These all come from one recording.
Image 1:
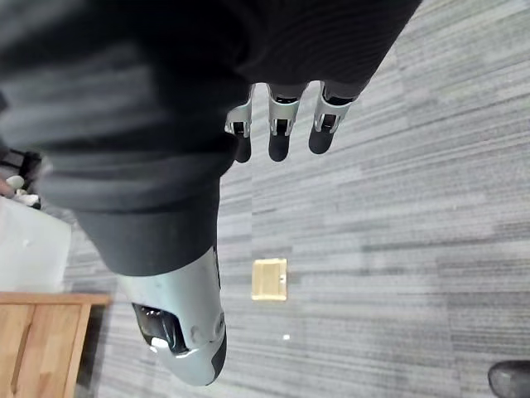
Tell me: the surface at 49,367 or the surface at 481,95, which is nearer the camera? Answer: the surface at 481,95
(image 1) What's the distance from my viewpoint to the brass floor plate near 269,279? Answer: 71.3 cm
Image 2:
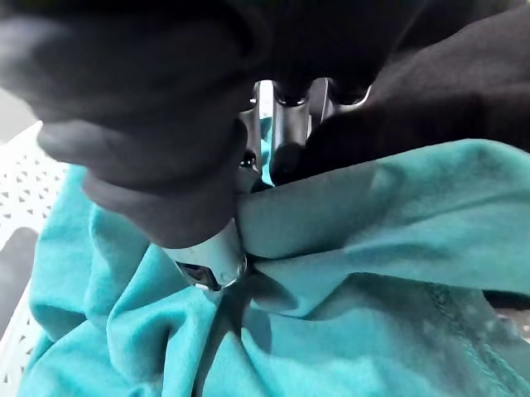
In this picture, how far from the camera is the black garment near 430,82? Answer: 9.8 cm
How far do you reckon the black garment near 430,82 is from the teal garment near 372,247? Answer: 7.1 cm
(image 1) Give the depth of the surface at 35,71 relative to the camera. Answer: 3.8 cm
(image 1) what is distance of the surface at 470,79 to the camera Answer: 57.6 cm
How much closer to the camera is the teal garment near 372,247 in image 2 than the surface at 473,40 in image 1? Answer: 51.2 cm
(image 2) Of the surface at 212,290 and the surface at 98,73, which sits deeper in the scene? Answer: the surface at 212,290
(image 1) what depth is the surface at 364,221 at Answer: 61.3 cm
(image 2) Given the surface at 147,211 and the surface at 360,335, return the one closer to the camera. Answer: the surface at 147,211
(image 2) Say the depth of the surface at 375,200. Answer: 7.7 cm
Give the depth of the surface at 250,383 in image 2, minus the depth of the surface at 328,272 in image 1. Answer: -53.8 cm
